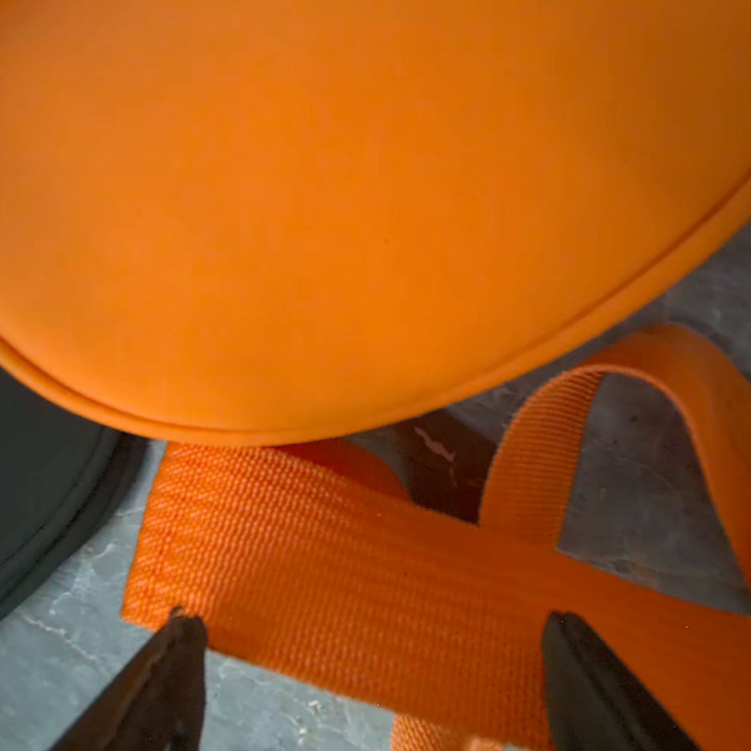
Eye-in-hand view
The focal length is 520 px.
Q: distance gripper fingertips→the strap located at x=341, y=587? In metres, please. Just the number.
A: 0.011
